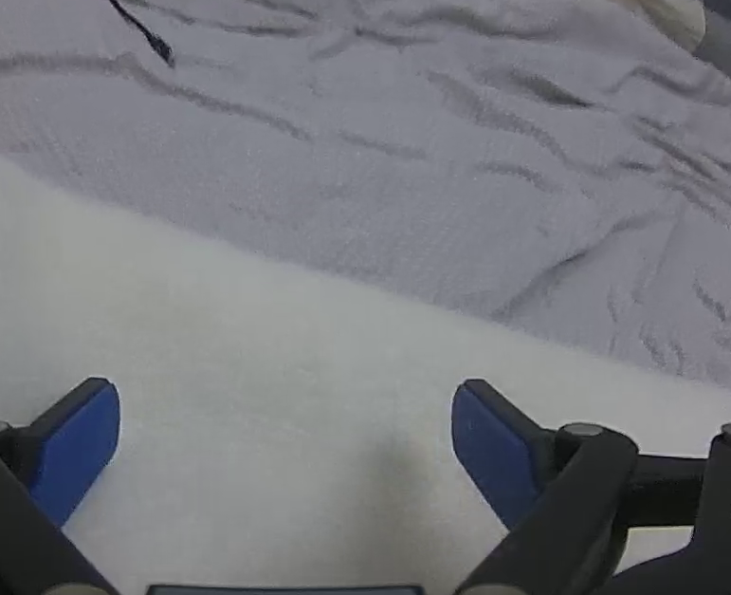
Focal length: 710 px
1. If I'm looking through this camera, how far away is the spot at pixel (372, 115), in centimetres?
48.8 cm
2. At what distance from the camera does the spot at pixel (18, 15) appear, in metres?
0.392 m
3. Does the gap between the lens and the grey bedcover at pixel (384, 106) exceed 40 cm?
yes
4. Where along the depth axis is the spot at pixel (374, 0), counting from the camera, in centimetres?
59.5 cm
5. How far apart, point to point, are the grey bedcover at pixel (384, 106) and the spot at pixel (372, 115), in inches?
0.9 in
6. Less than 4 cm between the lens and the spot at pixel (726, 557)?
no
